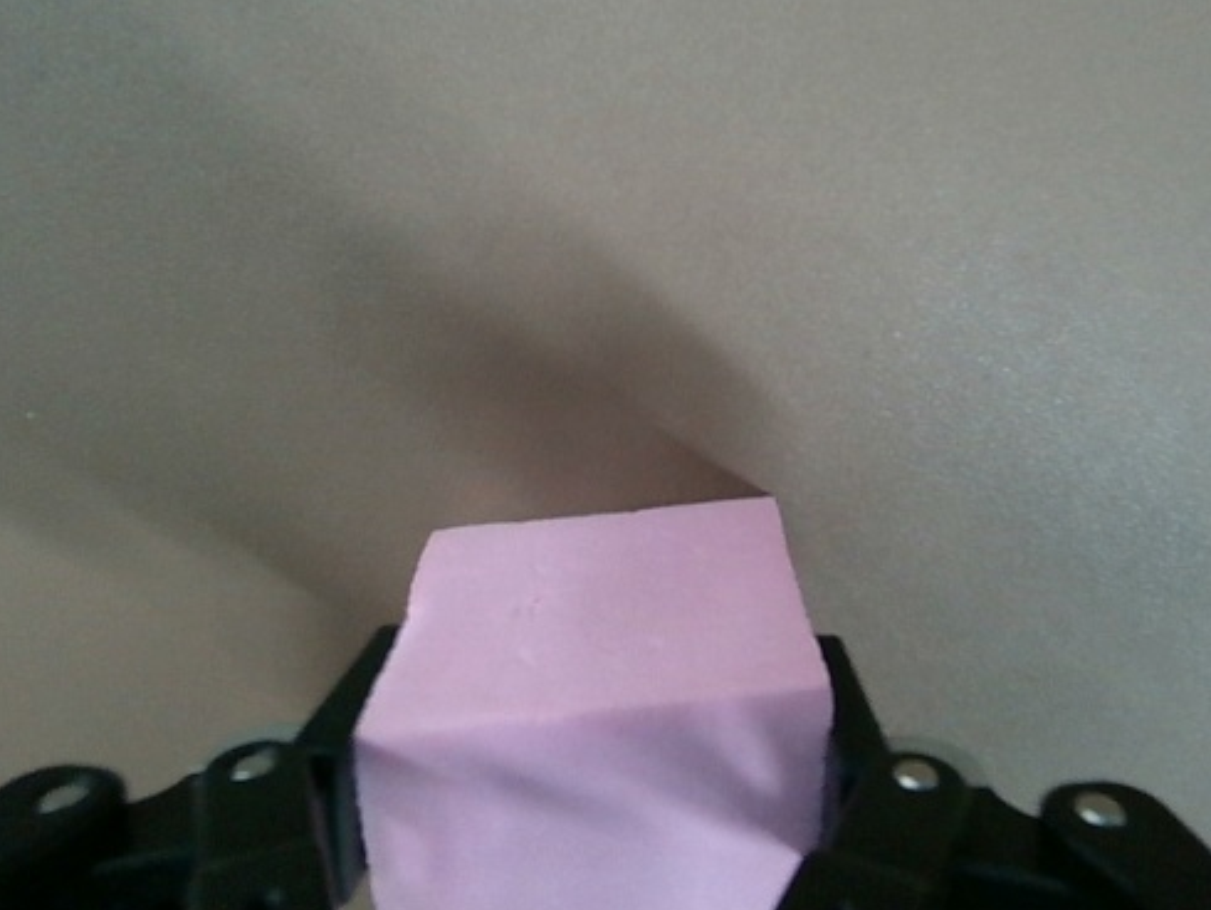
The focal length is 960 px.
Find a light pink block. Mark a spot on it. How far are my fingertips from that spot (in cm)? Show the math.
Where the fingertips would meet: pixel (609, 704), depth ~ 16.4 cm
Light pink block: pixel (599, 715), depth ~ 12.1 cm
Forward = object depth - fingertip depth = 12.1 - 16.4 = -4.3 cm
Right of the fingertips ~ 0.1 cm
Down from the fingertips ~ -1.5 cm
Distance = sqrt(forward**2 + right**2 + down**2) = sqrt((-4.3)**2 + 0.1**2 + (-1.5)**2) = 4.6 cm
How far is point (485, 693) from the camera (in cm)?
12.6
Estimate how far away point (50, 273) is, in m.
0.157
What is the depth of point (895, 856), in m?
0.093
